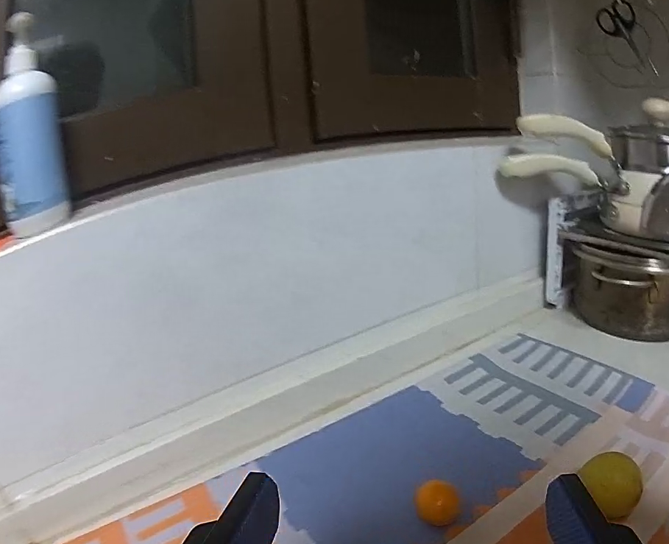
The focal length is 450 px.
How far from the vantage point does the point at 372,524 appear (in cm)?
29.2

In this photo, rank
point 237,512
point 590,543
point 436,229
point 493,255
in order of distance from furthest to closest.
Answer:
point 493,255
point 436,229
point 237,512
point 590,543

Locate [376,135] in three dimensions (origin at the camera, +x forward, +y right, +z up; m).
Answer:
(0.515, 0.044, 0.161)

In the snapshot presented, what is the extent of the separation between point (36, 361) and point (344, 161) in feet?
1.062

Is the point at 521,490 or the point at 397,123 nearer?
the point at 521,490

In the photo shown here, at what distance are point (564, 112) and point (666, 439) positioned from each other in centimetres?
48.2

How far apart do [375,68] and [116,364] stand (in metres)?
0.411

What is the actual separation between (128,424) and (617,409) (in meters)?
0.461

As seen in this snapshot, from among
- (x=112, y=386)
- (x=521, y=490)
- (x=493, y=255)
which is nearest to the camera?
(x=521, y=490)

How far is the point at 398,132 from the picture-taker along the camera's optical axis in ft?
1.734

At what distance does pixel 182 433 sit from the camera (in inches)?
14.74

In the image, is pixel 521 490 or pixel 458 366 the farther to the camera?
pixel 458 366

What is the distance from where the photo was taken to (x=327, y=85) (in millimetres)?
471

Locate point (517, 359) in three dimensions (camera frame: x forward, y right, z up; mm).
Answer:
(482, 209, -97)

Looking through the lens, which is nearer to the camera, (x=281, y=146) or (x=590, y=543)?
(x=590, y=543)

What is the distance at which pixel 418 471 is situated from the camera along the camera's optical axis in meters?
0.338

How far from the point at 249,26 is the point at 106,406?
0.383 m

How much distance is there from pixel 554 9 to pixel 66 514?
0.846 metres

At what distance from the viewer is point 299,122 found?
0.468 metres

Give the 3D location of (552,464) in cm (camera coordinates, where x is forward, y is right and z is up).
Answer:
(31.3, 17.6, -15.3)

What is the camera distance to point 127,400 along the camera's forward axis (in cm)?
35.6

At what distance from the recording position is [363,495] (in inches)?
12.66

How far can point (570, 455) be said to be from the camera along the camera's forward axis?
0.319m
